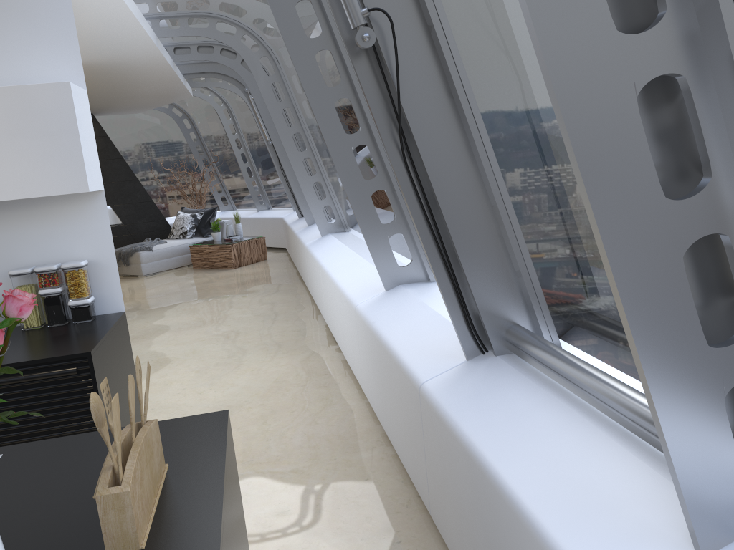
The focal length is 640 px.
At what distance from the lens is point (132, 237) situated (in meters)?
12.5

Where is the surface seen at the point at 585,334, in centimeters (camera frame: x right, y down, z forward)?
(73, 20, 213)

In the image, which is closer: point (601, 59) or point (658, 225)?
point (601, 59)

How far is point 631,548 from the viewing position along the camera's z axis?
135 centimetres

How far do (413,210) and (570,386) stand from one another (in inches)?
33.9

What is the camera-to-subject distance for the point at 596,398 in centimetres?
188

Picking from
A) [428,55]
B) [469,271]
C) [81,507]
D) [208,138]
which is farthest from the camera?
[208,138]

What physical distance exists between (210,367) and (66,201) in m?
2.19

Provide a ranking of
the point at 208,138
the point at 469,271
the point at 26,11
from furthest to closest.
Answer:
the point at 208,138, the point at 26,11, the point at 469,271

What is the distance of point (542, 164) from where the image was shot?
6.26 ft

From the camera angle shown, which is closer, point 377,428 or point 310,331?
point 377,428

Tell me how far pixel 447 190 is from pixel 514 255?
1.16ft

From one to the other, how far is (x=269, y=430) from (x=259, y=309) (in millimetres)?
3476

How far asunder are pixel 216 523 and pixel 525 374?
4.33ft

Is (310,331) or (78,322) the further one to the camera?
(310,331)

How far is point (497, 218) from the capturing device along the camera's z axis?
2.40 m

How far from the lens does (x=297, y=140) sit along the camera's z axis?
856 centimetres

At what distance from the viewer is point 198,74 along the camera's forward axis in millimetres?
9775

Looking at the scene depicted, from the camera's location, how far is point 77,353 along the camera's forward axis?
2.70 meters

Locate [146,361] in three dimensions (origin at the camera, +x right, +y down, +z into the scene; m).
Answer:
(-1.93, 0.76, 5.57)

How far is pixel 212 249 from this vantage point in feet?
34.5

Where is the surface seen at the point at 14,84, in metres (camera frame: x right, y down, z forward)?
(-1.78, -0.96, 3.22)

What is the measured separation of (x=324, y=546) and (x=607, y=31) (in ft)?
7.40
